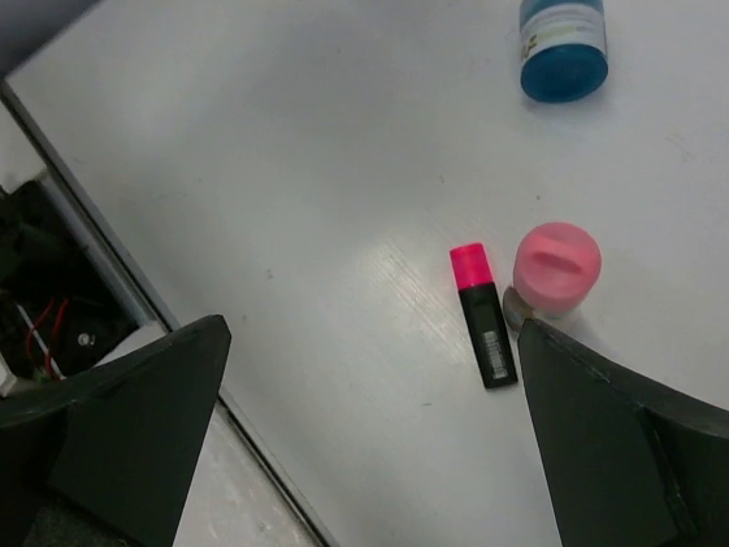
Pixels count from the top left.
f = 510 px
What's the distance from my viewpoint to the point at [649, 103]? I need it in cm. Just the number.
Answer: 39.1
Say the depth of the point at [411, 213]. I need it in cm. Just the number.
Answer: 40.8
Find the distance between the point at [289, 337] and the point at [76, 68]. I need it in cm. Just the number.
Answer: 38.7
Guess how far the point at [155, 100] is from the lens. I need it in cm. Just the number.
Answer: 50.4
